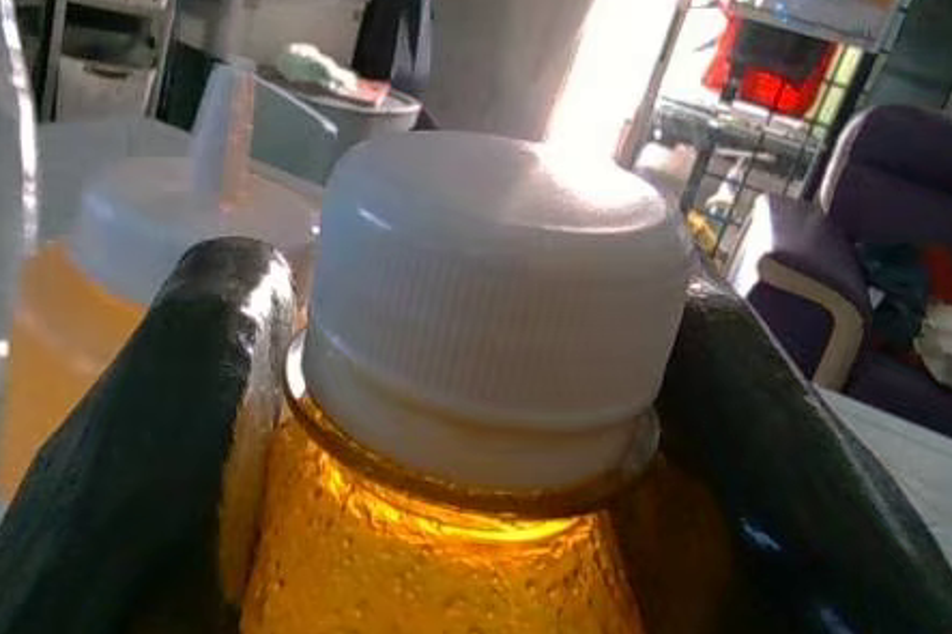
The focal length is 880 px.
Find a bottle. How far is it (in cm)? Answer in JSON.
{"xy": [439, 592], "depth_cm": 6.6}
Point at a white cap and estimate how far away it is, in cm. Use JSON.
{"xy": [501, 291], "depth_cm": 5.9}
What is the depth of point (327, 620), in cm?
6.7
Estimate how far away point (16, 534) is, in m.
0.060
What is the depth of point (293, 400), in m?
0.071
